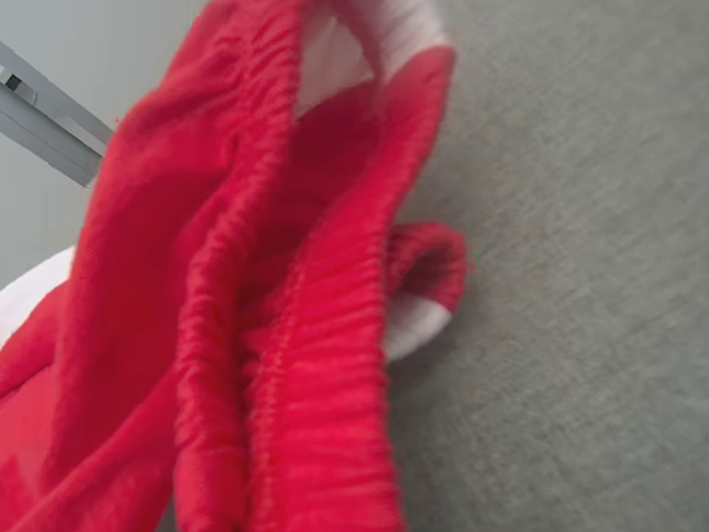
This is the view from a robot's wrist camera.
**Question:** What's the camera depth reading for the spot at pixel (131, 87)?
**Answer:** Roughly 54.2cm.

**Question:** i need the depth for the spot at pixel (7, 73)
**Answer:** Roughly 49.2cm.

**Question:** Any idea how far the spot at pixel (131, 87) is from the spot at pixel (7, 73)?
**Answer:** Roughly 11.5cm.

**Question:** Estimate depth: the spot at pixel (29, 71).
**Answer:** Roughly 49.9cm.

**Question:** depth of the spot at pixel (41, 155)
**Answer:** Roughly 54.1cm.

